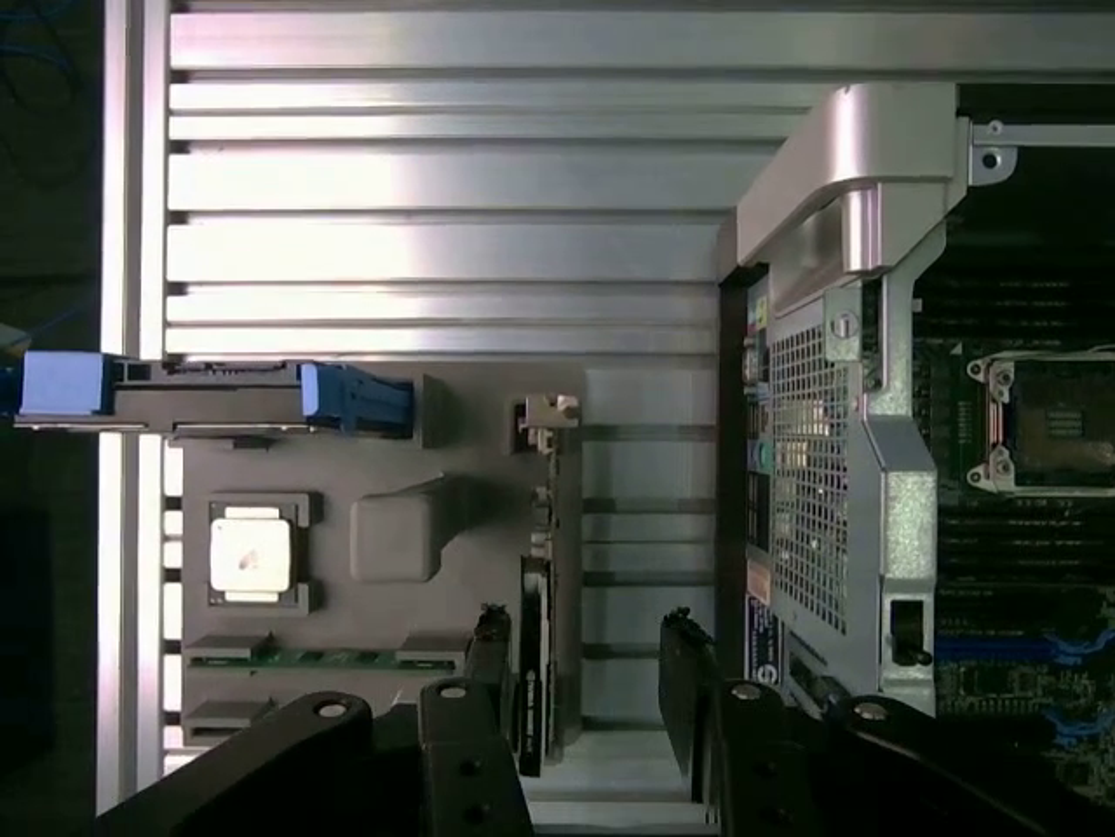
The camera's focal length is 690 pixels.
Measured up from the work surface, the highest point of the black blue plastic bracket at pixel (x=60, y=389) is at 16.6 centimetres.
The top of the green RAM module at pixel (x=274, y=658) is 3.4 centimetres above the work surface.
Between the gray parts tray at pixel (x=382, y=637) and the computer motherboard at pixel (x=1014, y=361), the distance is 36.6 centimetres.
